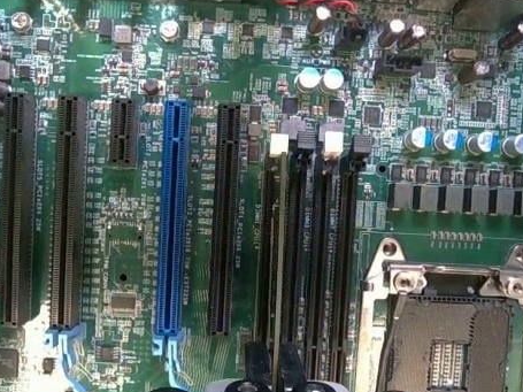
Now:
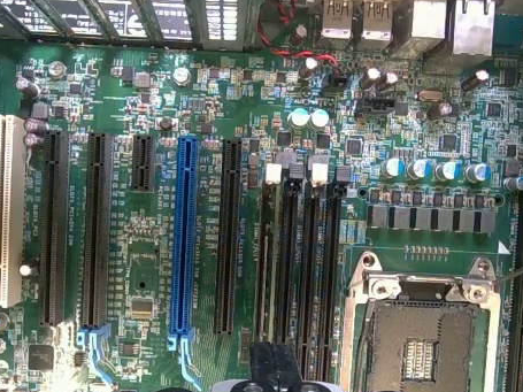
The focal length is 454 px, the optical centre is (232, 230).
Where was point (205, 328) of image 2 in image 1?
[197, 328]
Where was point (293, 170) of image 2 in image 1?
[302, 139]
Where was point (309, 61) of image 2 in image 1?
[321, 11]
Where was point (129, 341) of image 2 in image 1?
[107, 344]
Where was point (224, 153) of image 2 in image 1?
[220, 120]
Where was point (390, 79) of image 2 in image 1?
[416, 33]
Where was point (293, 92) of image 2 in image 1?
[301, 50]
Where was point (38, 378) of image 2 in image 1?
[0, 388]
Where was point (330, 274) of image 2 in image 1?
[344, 264]
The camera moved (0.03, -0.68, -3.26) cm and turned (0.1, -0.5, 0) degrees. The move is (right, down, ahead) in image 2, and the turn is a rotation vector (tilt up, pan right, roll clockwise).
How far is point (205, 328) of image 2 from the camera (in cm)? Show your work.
Match in image 1: (197, 328)
Lens distortion: small
Without the rotation = (197, 328) rotated by (-0.1, 0.5, 0) degrees = (201, 329)
Parallax in x = 201 - 205 = -4 px, too small to triangulate
Depth by eye: about 21.6 cm
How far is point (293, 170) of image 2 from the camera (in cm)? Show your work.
Match in image 1: (302, 139)
Lens distortion: small
Without the rotation = (302, 139) rotated by (-0.1, 0.5, 0) degrees = (306, 140)
Parallax in y = 140 - 170 = -30 px
Pixels from centre = 140 - 230 = -90 px
Depth = (focal length * move down - pixels from centre * move ahead) / parallax = (454 * (-0.68) - (-90) * (-3.26)) / (-30) = (-308.72 - 293.4) / (-30) = -602.12 / (-30) = 20.1 cm
